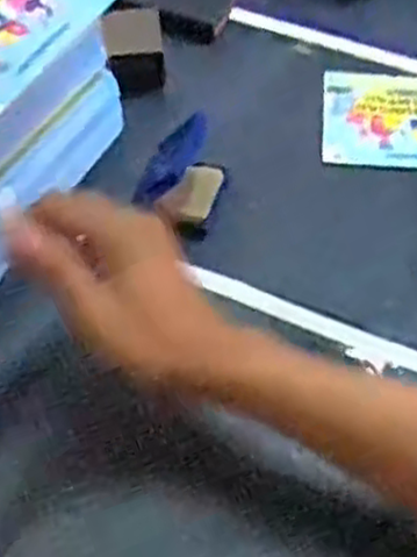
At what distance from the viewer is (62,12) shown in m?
0.60

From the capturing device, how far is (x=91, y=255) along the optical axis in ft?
1.35

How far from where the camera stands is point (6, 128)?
546mm

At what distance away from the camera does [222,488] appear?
0.45 meters

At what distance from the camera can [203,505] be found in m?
0.45

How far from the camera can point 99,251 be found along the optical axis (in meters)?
0.41

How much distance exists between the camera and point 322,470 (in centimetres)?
44.0

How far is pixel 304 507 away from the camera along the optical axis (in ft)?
1.43

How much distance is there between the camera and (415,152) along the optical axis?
66.3cm

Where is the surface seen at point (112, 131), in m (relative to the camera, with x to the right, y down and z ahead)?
(-0.074, -0.108, 0.663)

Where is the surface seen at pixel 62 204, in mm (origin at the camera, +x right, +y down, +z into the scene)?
(-71, -34, 408)
